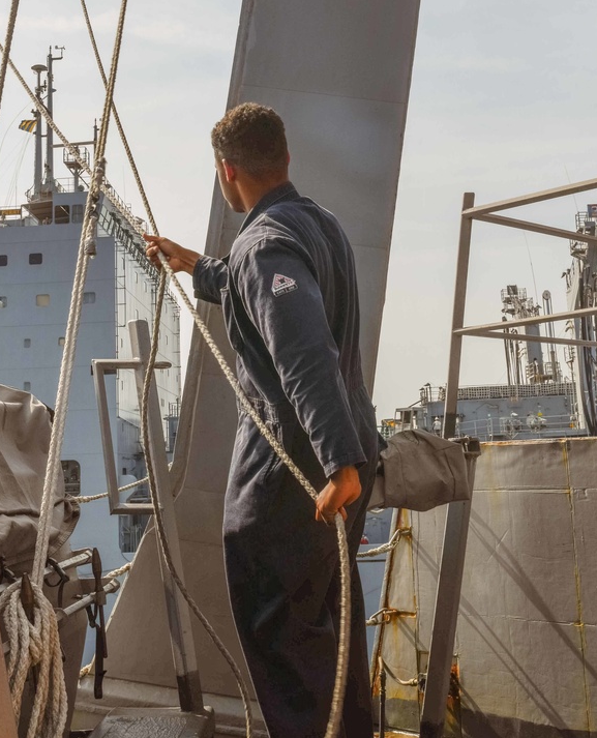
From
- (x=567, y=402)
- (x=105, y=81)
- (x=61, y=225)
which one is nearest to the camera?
(x=105, y=81)

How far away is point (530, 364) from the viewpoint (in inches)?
1117

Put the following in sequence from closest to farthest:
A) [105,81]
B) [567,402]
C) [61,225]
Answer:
[105,81], [61,225], [567,402]

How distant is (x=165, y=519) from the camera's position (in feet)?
8.54

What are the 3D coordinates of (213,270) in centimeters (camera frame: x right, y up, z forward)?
(-20, 23, 222)

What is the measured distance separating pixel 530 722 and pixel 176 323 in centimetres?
1916

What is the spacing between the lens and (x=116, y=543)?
1898 centimetres

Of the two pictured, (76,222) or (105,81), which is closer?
(105,81)

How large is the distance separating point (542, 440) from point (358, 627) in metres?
1.57

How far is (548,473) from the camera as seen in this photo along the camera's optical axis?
3.40 meters

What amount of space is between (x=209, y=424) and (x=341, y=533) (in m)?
2.12

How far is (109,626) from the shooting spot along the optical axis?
3622mm

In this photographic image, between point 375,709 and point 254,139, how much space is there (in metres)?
2.66

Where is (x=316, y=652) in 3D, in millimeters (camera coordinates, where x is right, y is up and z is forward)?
(30, -535, 1862)

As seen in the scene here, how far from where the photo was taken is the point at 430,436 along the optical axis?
2.53m

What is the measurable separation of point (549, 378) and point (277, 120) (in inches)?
1022

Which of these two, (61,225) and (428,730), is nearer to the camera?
(428,730)

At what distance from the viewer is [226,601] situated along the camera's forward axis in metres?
3.54

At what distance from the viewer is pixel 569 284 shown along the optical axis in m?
24.4

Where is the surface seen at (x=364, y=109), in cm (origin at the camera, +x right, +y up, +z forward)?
(26, 103, 373)

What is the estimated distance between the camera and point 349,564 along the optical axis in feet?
5.60

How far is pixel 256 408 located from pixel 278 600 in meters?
0.40

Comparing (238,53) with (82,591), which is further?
(238,53)
